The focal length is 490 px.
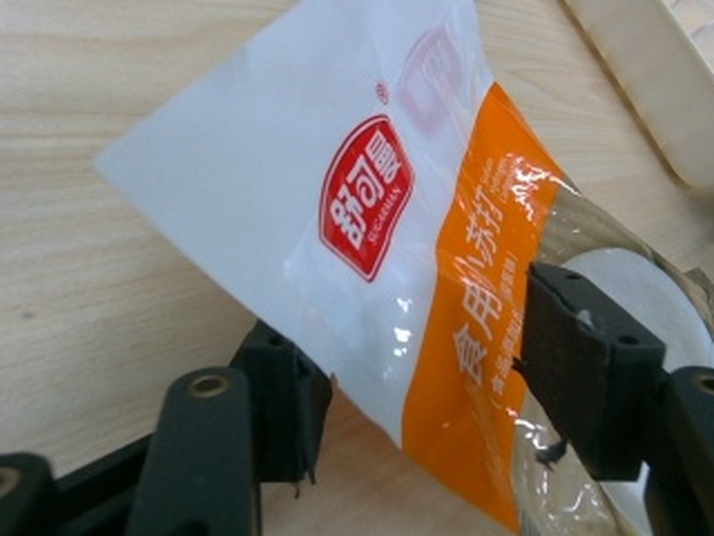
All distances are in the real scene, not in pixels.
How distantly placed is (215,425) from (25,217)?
0.077 meters

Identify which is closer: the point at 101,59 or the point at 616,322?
the point at 616,322

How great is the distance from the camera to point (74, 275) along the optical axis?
0.347 feet

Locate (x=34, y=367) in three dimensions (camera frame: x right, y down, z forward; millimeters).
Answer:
(-61, 19, 95)

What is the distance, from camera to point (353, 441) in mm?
121

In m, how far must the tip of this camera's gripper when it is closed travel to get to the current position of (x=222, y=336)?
0.050

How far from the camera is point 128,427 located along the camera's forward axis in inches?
3.86

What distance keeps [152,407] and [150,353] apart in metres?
0.011

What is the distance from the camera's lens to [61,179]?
11.3 cm

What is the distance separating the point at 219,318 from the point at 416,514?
0.224ft

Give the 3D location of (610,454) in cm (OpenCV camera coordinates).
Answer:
(3.9, 2.9, 7.1)

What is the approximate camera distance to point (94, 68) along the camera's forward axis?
13.0cm

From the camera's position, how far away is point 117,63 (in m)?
0.134

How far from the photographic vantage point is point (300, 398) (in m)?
0.073

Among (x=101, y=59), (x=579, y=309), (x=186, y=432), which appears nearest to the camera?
(x=186, y=432)

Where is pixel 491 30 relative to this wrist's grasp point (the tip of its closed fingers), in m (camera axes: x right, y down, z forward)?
(0.058, -0.140, 0.153)

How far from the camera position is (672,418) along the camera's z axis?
6.0 cm

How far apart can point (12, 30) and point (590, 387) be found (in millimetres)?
151

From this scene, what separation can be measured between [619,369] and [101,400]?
3.68 inches

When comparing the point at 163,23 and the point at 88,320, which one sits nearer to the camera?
the point at 88,320

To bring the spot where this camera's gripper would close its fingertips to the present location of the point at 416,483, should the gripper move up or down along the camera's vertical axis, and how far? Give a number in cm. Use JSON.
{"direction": "down", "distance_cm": 4.8}

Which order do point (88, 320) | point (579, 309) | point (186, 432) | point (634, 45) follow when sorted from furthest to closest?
point (634, 45) → point (88, 320) → point (579, 309) → point (186, 432)

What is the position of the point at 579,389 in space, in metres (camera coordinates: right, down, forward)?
(0.036, 0.019, 0.075)

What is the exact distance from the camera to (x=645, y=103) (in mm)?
305

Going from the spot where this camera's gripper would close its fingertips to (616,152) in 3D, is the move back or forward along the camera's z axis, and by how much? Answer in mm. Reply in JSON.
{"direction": "forward", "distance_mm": 168}

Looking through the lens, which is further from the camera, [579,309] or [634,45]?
[634,45]
